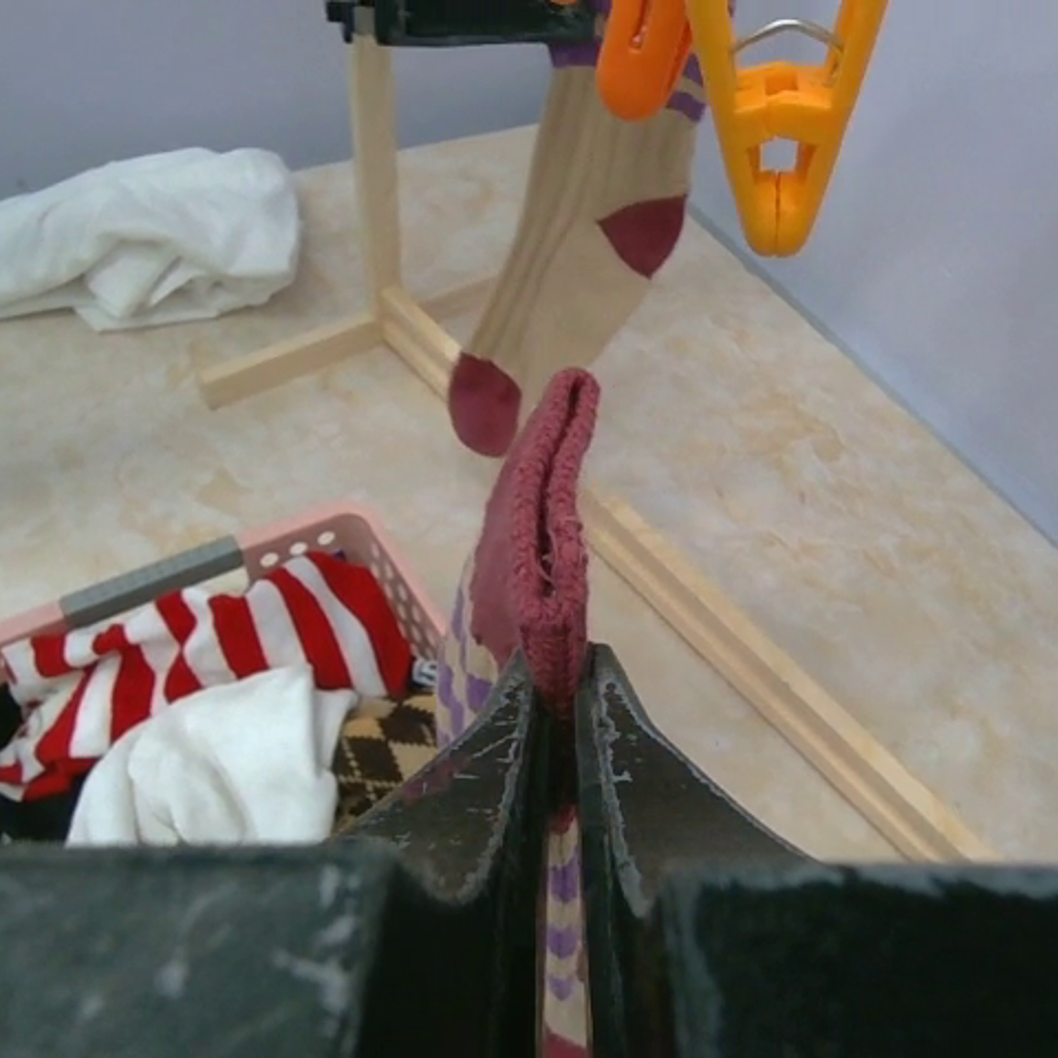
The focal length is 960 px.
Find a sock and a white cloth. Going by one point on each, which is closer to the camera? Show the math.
Sock: pixel (611, 166), depth ≈ 40.7 cm
White cloth: pixel (157, 241), depth ≈ 63.4 cm
Compare the depths: 40.7 < 63.4
Closer to the camera: sock
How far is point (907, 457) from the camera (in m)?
0.678
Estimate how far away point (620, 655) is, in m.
0.540
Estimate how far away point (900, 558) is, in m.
0.615
